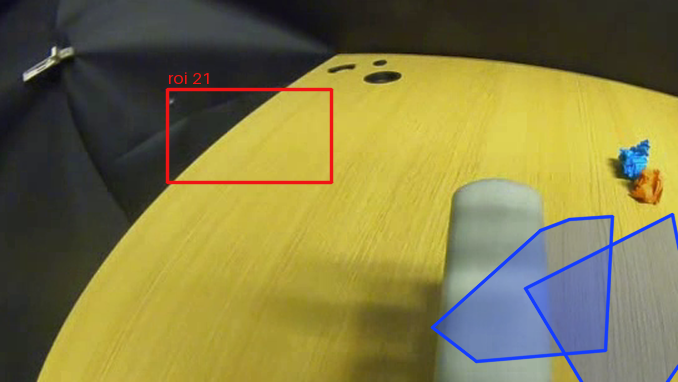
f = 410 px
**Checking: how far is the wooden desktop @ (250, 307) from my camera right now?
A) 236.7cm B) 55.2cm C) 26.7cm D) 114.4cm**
C

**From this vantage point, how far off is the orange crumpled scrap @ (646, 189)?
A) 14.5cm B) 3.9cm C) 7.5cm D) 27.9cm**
D

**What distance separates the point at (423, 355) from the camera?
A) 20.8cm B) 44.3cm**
A

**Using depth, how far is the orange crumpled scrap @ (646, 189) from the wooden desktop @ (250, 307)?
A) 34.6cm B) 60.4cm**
A

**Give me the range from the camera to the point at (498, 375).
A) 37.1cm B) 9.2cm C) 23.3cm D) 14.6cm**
B

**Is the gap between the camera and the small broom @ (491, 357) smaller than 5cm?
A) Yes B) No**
B

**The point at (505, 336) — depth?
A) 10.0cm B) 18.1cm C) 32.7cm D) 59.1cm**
A

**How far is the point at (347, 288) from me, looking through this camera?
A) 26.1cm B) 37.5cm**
A

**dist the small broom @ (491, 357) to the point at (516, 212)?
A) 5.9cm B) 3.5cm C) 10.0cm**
A

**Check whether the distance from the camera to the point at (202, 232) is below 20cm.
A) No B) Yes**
A

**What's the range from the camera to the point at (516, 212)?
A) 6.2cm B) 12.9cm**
B

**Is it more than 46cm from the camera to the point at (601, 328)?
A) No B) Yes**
A

